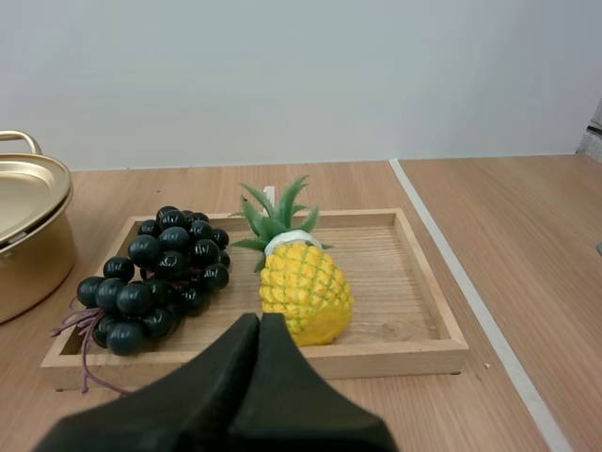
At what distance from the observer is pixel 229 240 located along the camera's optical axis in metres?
0.339

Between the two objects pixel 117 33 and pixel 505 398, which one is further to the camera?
pixel 117 33

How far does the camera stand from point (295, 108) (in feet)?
1.454

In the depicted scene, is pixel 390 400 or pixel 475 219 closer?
pixel 390 400

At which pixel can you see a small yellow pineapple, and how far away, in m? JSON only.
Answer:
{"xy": [303, 286], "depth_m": 0.212}

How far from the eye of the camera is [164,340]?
0.817 ft

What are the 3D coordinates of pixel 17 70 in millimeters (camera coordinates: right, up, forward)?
(-314, 175, 397)

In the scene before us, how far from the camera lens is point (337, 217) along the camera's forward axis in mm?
346

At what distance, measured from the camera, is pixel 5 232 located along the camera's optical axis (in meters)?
0.241

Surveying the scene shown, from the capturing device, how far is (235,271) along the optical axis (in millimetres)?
305

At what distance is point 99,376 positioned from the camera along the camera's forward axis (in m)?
0.223

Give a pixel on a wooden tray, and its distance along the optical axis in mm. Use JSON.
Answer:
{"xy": [415, 348], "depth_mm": 224}

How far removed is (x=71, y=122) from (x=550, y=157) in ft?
2.050

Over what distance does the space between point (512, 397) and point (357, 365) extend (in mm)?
97

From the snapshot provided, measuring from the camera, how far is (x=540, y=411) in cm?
21.6

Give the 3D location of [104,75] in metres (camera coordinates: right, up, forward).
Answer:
(-0.223, 0.173, 0.406)

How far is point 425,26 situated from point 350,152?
164mm

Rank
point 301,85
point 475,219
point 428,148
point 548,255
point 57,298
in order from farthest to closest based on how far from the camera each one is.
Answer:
point 428,148, point 301,85, point 475,219, point 548,255, point 57,298

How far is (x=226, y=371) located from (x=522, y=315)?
0.275m
